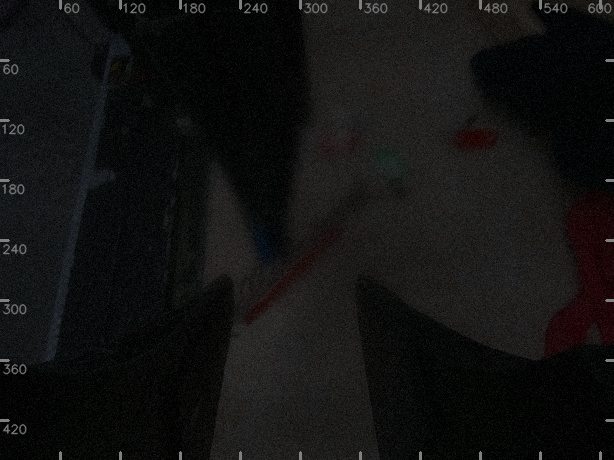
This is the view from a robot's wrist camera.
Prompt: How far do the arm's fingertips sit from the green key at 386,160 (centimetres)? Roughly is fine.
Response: 31

